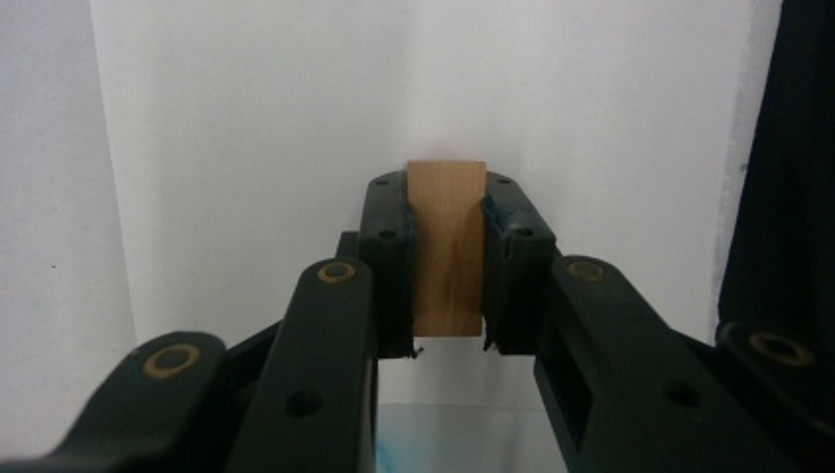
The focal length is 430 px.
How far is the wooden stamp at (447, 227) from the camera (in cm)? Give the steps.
True size ≈ 3.9 cm
Edges: (447, 162), (447, 336)
Apparent size = 336 - 162 = 174 px
Depth = focal length * true size / apparent size = 430 * 3.9 / 174 = 9.6 cm
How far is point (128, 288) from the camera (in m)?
0.109
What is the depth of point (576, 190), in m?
0.104
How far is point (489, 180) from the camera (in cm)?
9.8
